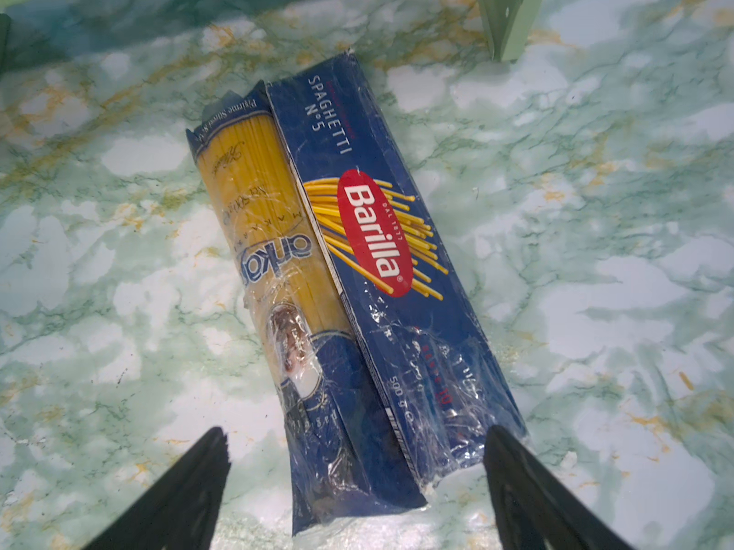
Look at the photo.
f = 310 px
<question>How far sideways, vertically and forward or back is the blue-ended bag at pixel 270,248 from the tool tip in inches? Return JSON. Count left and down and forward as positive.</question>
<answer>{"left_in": 2.1, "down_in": -0.3, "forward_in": 4.8}</answer>
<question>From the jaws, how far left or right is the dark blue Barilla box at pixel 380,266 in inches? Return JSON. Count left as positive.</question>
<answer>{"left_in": -0.7}</answer>
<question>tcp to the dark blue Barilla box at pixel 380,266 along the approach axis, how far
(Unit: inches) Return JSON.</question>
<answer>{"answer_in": 3.8}</answer>
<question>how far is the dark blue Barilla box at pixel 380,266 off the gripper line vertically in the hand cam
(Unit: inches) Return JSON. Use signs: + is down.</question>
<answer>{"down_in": -0.3}</answer>
